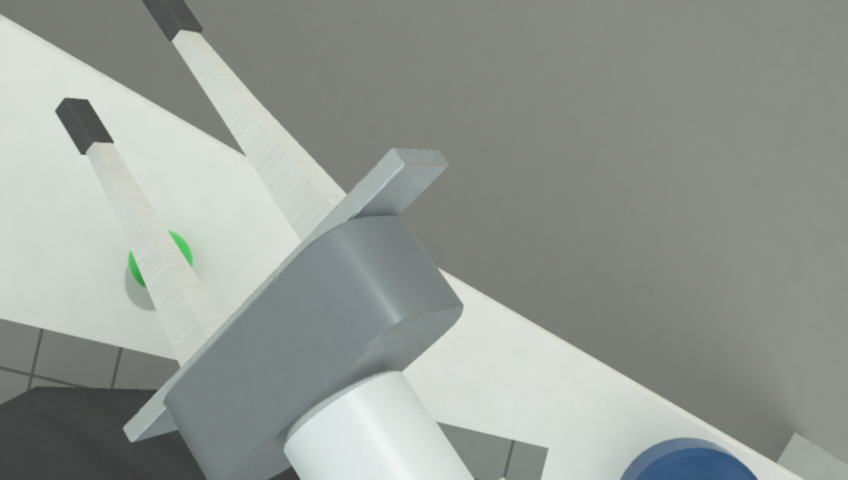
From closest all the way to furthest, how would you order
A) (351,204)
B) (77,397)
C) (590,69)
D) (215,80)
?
(351,204) → (215,80) → (77,397) → (590,69)

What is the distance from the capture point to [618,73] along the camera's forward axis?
1.38m

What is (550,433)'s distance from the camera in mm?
680

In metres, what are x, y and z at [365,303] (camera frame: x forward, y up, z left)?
(0.269, -0.016, 0.015)

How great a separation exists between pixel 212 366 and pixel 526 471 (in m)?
0.42

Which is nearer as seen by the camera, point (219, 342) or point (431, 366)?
point (219, 342)

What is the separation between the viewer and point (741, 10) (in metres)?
1.38

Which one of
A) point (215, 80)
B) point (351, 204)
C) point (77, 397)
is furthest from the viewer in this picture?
point (77, 397)

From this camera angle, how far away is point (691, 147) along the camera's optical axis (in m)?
1.39

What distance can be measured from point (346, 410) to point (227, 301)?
16.19 inches

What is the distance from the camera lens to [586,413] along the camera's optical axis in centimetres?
67.9

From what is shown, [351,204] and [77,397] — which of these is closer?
[351,204]

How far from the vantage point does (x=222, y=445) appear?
294mm

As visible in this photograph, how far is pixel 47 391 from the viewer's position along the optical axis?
2.170ft

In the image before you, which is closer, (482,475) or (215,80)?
(215,80)

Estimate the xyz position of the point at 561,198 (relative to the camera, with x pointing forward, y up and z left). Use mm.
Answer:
(1388, 55, -183)

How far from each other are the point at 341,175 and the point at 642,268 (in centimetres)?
42.0

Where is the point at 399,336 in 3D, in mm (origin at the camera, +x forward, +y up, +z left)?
(275, -25, 6)

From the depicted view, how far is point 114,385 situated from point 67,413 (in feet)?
0.25

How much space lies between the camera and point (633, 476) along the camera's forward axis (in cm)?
65.6

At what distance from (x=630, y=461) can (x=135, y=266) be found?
339 millimetres

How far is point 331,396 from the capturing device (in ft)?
0.92

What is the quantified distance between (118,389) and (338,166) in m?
0.74
